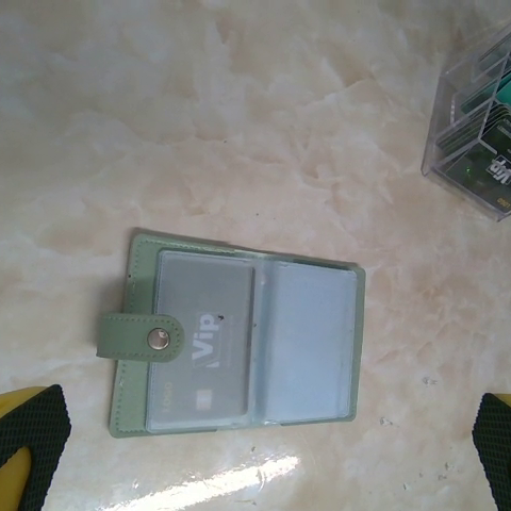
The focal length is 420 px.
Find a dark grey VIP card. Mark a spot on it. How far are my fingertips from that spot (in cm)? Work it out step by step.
Where the fingertips would meet: at (272, 411), depth ≈ 9.4 cm
Dark grey VIP card: at (203, 290), depth ≈ 23.6 cm
Ahead = object depth - fingertip depth = 23.6 - 9.4 = 14.2 cm
Right of the fingertips ≈ -3.7 cm
Down from the fingertips ≈ -1.7 cm
Straight-line distance = √(ahead² + right² + down²) = √(14.2² + (-3.7)² + (-1.7)²) = 14.8 cm
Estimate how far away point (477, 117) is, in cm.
30.8
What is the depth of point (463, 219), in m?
0.356
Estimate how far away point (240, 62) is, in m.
0.259
